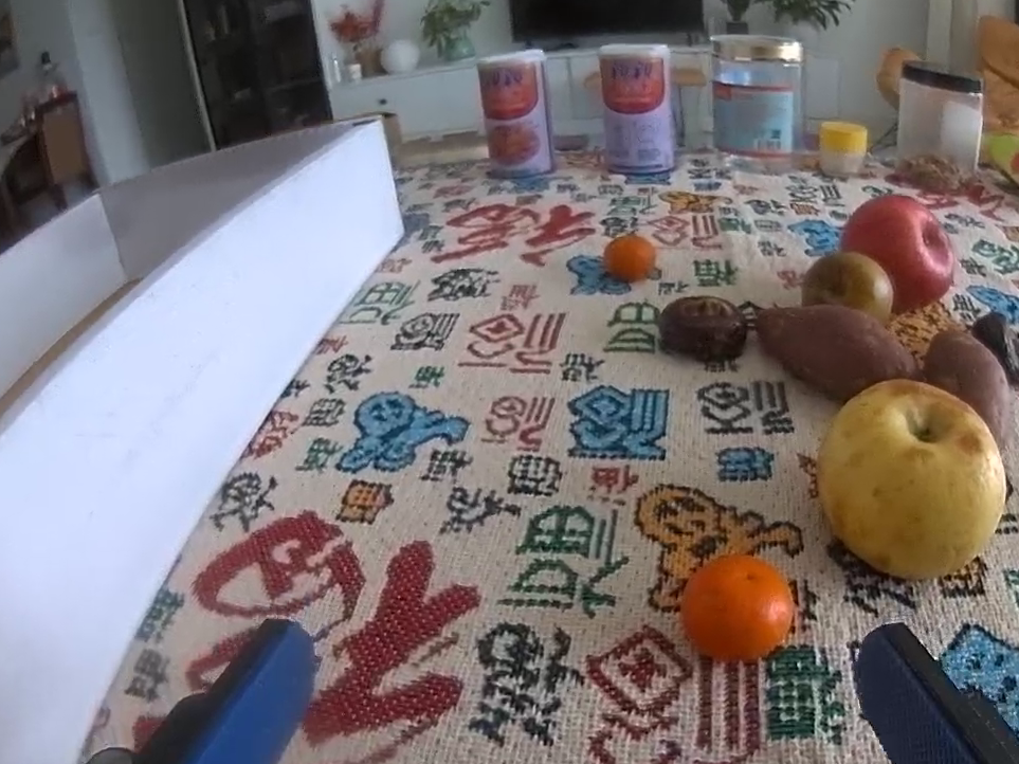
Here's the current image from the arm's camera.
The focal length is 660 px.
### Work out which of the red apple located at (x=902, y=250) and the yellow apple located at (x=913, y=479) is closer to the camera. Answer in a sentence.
The yellow apple is in front.

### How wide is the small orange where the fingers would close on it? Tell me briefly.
Just about 34 mm.

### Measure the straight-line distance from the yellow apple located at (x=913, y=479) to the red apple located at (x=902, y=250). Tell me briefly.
Roughly 179 mm.

